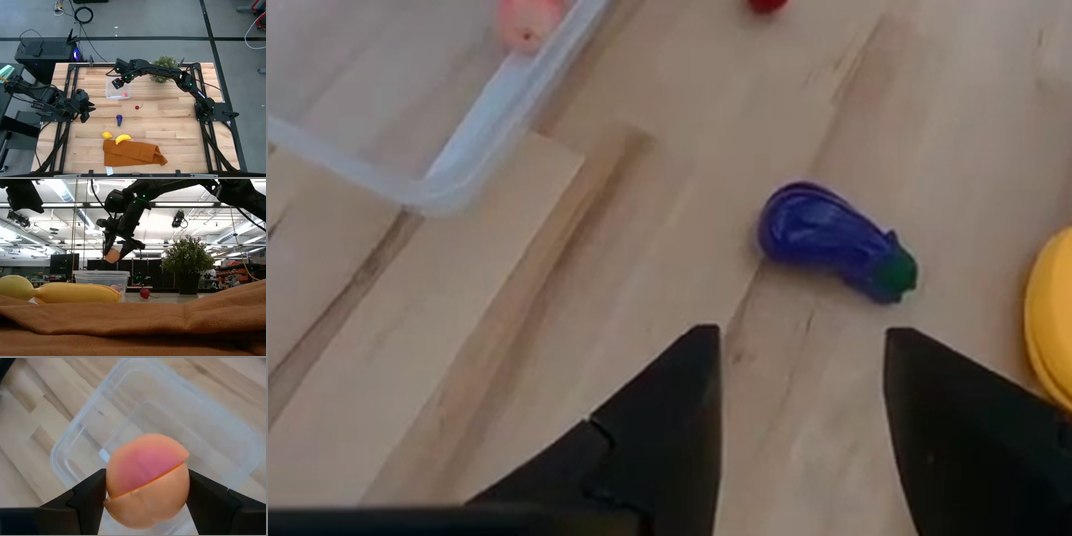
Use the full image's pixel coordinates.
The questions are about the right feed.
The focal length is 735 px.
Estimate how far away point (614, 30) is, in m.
0.36
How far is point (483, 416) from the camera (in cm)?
28.3
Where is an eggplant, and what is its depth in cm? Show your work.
Position in the image: (836, 240)
Edge pixels: (764, 210), (917, 271)
Apparent size = √((917 - 764)² + (271 - 210)²) = 165 px
Real size ≈ 7.3 cm
Distance = focal length · real size / apparent size = 735 · 7.3 / 165 = 32.5 cm
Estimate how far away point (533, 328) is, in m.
0.30
